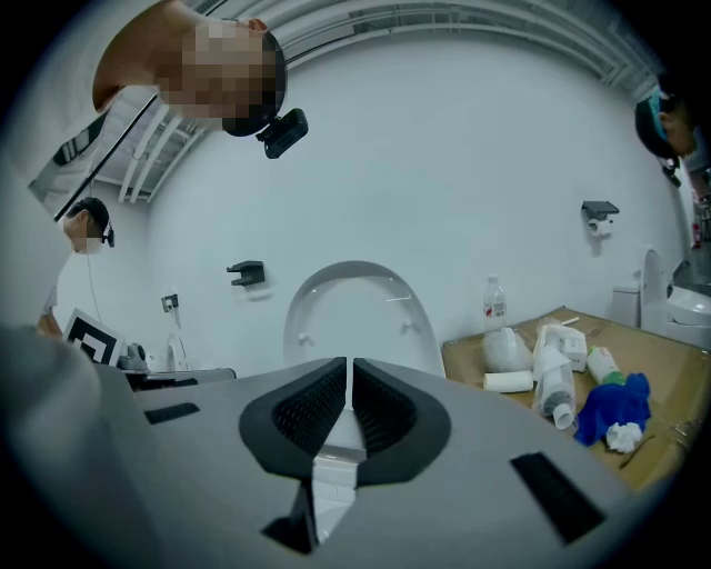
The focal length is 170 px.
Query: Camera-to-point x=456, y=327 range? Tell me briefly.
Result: Around 0.531 m.
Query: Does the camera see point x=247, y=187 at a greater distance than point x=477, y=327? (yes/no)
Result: Yes
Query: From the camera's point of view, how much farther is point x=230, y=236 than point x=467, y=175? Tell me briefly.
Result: Around 0.307 m deeper.
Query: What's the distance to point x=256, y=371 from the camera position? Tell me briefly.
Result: Around 0.786 m.
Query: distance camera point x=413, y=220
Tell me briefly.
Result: About 0.567 m from the camera.
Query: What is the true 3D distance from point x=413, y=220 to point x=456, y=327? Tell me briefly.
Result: Looks like 0.412 m.
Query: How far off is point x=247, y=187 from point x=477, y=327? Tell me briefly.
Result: I get 1.271 m.
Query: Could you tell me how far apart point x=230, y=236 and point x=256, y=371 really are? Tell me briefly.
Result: 0.772 m
